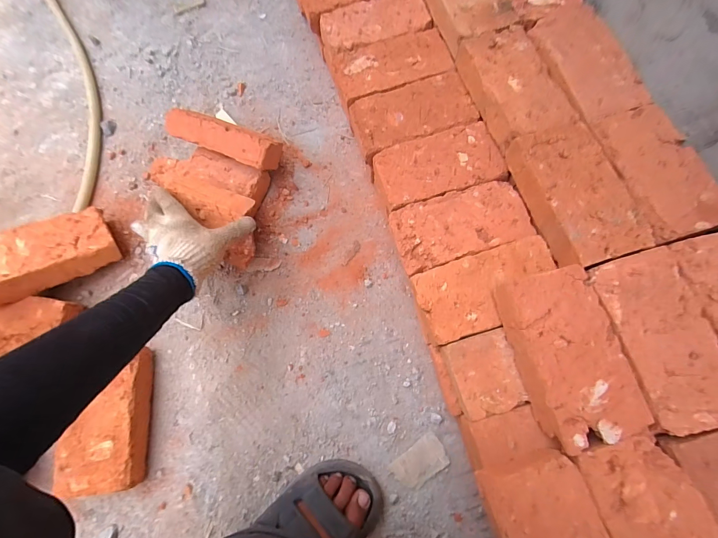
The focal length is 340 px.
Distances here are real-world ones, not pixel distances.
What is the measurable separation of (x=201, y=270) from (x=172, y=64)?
58.7 centimetres

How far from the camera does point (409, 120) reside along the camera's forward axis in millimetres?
552

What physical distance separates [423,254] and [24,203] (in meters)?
0.797

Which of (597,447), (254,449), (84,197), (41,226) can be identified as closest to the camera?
(597,447)

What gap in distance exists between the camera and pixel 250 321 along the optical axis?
0.568m

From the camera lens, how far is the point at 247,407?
532 mm

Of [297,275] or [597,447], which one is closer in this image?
[597,447]

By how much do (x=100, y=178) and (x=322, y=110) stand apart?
467 mm

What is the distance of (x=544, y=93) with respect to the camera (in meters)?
0.488

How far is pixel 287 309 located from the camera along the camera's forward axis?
1.879 ft

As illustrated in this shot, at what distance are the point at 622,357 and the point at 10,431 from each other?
1.888 feet

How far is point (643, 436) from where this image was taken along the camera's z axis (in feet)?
1.209

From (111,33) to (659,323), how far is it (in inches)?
46.37

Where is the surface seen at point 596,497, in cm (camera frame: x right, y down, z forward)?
(25.0, 24.1, 35.4)

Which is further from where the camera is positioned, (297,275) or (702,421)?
(297,275)

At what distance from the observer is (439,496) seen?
49.2cm

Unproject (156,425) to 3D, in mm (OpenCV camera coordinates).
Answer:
(-320, 247, 531)

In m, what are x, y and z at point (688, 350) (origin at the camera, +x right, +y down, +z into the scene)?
(0.377, 0.093, 0.384)

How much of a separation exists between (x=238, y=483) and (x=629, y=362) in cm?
54.7

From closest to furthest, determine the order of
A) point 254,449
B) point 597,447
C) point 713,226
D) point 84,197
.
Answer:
point 597,447
point 713,226
point 254,449
point 84,197

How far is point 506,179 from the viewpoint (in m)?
0.518

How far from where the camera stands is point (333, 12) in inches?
24.75

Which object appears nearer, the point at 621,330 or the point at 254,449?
the point at 621,330
